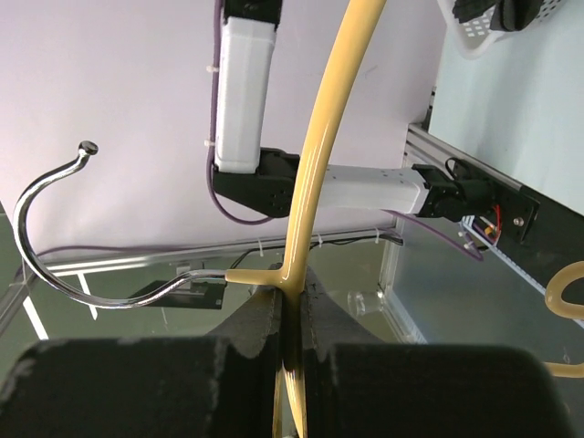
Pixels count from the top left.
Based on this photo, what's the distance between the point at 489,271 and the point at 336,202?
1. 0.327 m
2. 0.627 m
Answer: 1. 0.327 m
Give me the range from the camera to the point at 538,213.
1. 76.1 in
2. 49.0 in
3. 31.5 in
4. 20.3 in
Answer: 4. 20.3 in
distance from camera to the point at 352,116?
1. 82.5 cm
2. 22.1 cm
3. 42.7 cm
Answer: 1. 82.5 cm
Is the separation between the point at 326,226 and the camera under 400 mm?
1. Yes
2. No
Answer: 2. No
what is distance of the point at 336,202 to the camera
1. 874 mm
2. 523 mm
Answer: 2. 523 mm
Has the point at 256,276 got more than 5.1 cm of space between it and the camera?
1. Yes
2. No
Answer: 1. Yes
